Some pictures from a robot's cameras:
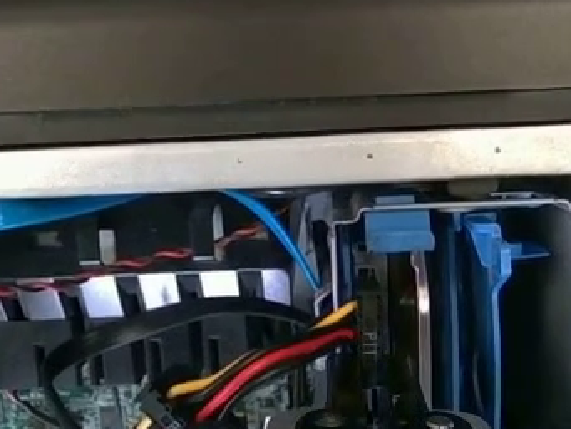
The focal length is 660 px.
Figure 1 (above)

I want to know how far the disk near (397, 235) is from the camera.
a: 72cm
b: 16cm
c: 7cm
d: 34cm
b: 16cm
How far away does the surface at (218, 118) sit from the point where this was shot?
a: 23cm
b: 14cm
b: 14cm
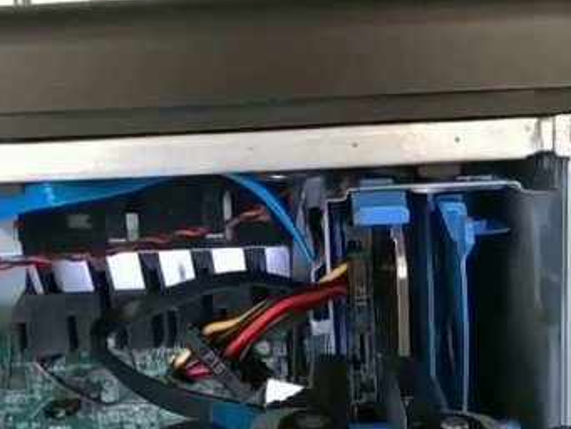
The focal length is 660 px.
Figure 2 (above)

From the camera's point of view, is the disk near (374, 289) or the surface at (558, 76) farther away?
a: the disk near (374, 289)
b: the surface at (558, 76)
a: the disk near (374, 289)
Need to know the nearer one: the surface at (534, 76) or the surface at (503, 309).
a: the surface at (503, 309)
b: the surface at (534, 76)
b: the surface at (534, 76)
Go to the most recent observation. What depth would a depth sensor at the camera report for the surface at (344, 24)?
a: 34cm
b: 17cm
b: 17cm
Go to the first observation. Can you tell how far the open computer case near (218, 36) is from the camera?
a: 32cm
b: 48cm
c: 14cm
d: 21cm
c: 14cm
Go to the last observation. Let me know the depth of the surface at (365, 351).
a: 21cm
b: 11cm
a: 21cm
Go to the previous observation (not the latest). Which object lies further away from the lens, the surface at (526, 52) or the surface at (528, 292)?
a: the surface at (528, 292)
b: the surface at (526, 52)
a: the surface at (528, 292)
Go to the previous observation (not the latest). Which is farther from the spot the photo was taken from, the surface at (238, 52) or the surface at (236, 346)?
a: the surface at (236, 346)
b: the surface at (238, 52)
a: the surface at (236, 346)
